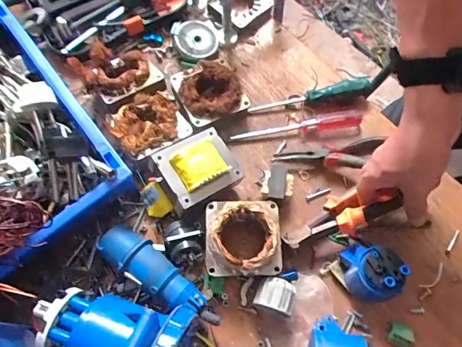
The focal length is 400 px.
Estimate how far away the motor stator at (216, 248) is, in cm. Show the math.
Opposite edges: (205, 238), (280, 238)
Physical size ~ 8.3 cm
Size in pixels = 280 - 205 = 75 px
Depth = focal length * physical size / size in pixels = 400 * 8.3 / 75 = 44.3 cm
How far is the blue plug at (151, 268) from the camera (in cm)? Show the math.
Opposite edges: (105, 233), (203, 308)
Physical size ~ 13.5 cm
Size in pixels = sqrt((203 - 105)**2 + (308 - 233)**2) = 123 px
Depth = focal length * physical size / size in pixels = 400 * 13.5 / 123 = 43.9 cm
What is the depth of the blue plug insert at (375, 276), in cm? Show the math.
Opposite edges: (343, 271), (411, 271)
Physical size ~ 7.3 cm
Size in pixels = 411 - 343 = 68 px
Depth = focal length * physical size / size in pixels = 400 * 7.3 / 68 = 42.9 cm
